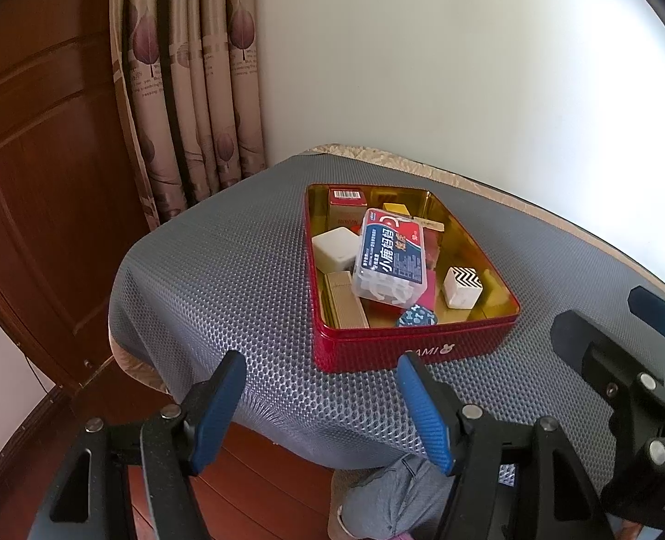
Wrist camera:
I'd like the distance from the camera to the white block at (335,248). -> 280 mm
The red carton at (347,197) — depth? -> 341 mm
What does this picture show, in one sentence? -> It shows black gripper jaws in front of a grey-covered surface on which a red bin of small assorted items is resting.
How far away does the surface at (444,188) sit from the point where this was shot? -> 511 mm
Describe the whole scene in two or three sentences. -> A red bin with a gold-coloured inside sits on a surface covered with a grey textured cloth, holding a plastic container with a blue and red label and several small boxes and blocks. Black gripper parts with blue pads reach in from the bottom and right edges. Behind are a pale wall, a patterned curtain and a dark reddish-brown wooden door.
